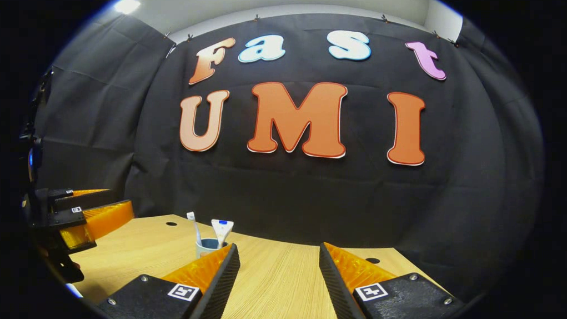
<question>Estimate the distance that separates the spot at column 307, row 135 and the spot at column 162, row 247.
A. 0.403 meters
B. 0.649 meters
C. 1.044 meters</question>
<answer>B. 0.649 meters</answer>
<question>How much distance lies between the spot at column 368, row 162 and the spot at column 139, row 235, point to point?
A. 1.472 meters
B. 0.865 meters
C. 0.508 meters</question>
<answer>B. 0.865 meters</answer>
<question>Find the distance between the spot at column 368, row 162 and the camera.
A. 0.773 meters
B. 0.536 meters</question>
<answer>B. 0.536 meters</answer>
<question>Find the distance between the spot at column 149, row 136 and the camera.
A. 0.722 meters
B. 6.169 meters
C. 1.476 meters
D. 3.017 meters</question>
<answer>A. 0.722 meters</answer>
<question>Is the spot at column 170, row 126 or is the spot at column 259, row 219 the farther one from the camera?
A. the spot at column 259, row 219
B. the spot at column 170, row 126</question>
<answer>B. the spot at column 170, row 126</answer>
<question>What's the range from the camera to the spot at column 139, row 235?
A. 0.302 meters
B. 0.429 meters</question>
<answer>B. 0.429 meters</answer>
<question>Please report the distance between the lens and the spot at column 162, row 247.
A. 0.407 meters
B. 0.291 meters</question>
<answer>A. 0.407 meters</answer>
<question>Could you work out the distance between the spot at column 259, row 219 and the spot at column 170, row 126?
A. 0.199 meters
B. 0.364 meters
C. 0.664 meters
D. 1.212 meters</question>
<answer>C. 0.664 meters</answer>
